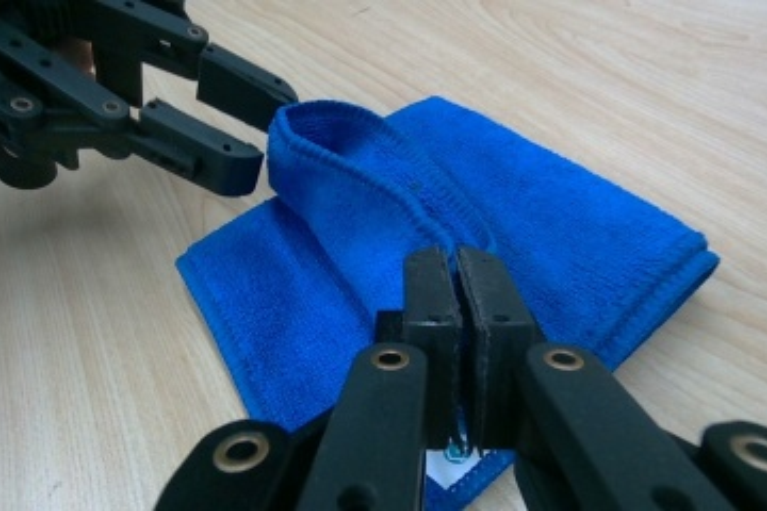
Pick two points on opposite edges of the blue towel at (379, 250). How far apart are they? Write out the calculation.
Real span ≈ 17.2 cm
Edge pixels: (188, 287), (640, 200)
Span in the image = √((640 − 188)² + (287 − 200)²) = 460 px
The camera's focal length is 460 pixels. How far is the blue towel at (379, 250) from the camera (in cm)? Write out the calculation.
Distance from the camera = focal length × real span ÷ span in the image = 460 × 17.2 ÷ 460 = 17.2 cm
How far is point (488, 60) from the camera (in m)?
0.280
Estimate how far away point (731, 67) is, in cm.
24.1
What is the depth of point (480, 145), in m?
0.200
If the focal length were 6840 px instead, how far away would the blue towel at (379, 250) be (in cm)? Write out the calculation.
Distance from the camera = focal length × real span ÷ span in the image = 6840 × 17.2 ÷ 460 = 255.8 cm
